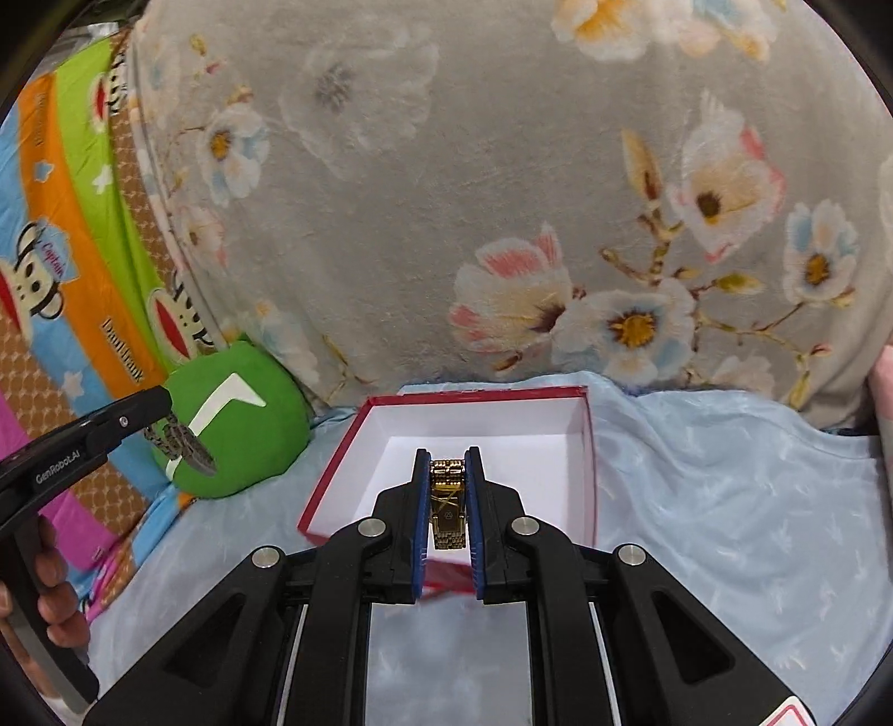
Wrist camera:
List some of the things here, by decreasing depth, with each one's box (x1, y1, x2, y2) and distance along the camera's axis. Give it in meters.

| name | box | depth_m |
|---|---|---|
| green pillow | [153, 341, 310, 498] | 0.573 |
| white box with red rim | [297, 387, 596, 592] | 0.484 |

